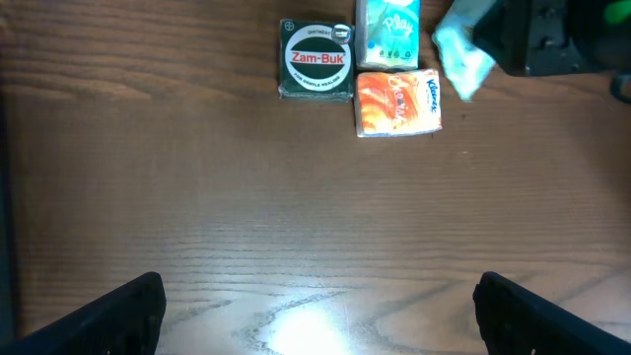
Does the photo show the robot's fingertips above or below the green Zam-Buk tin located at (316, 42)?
below
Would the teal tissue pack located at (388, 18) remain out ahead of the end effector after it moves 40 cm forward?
nope
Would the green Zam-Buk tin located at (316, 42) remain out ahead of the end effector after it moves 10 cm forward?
yep
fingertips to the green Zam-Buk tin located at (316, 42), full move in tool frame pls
0.1 cm left / 5.6 cm up / 22.1 cm forward
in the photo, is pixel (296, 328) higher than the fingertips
nope
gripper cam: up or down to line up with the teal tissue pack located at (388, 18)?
up
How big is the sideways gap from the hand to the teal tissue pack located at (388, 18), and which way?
6.0 cm right
